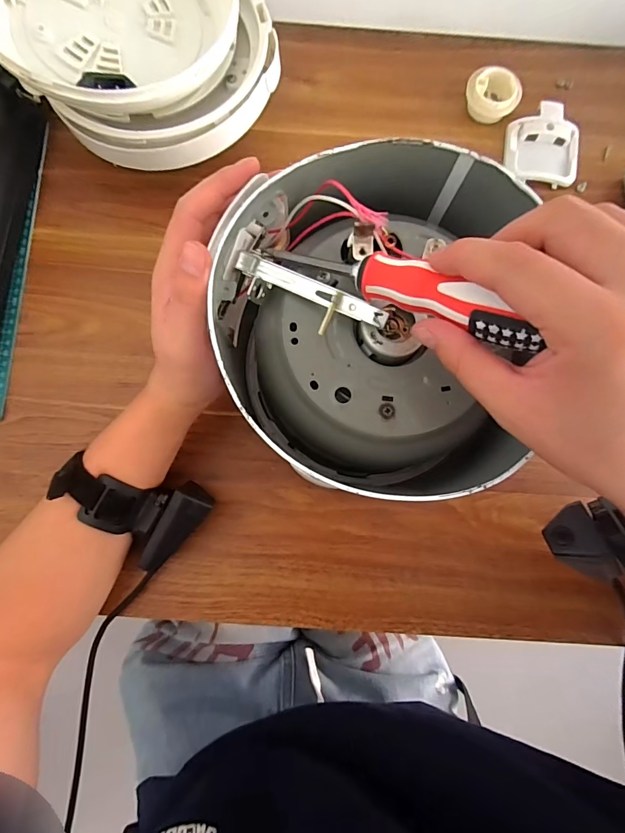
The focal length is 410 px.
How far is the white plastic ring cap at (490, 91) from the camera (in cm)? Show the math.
Edge pixels: (493, 65), (493, 124)
True span: about 6.0 cm
Span in pixels = 124 - 65 = 59 px
Distance = focal length * true span / span in pixels = 410 * 6.0 / 59 = 41.7 cm
